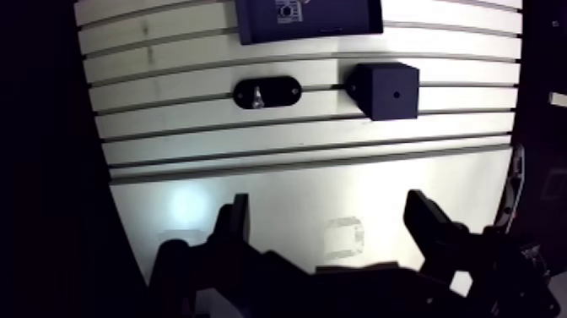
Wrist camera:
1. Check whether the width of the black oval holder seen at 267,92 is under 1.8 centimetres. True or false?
false
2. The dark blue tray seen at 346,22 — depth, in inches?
17 inches
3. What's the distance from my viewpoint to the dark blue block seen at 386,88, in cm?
42 centimetres
